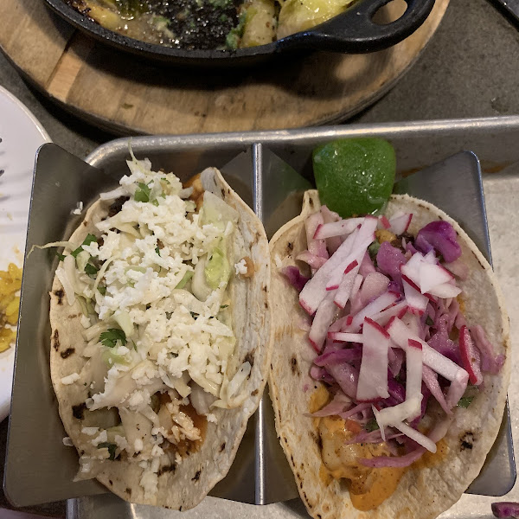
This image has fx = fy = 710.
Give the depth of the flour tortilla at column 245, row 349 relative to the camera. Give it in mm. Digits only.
285
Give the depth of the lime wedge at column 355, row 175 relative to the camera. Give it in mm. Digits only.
310
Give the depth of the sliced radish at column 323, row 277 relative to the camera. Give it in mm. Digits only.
301
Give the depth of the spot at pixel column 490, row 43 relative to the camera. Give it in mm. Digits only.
401
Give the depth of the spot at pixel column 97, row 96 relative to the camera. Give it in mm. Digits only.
347
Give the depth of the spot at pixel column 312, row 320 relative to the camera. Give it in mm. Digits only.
305
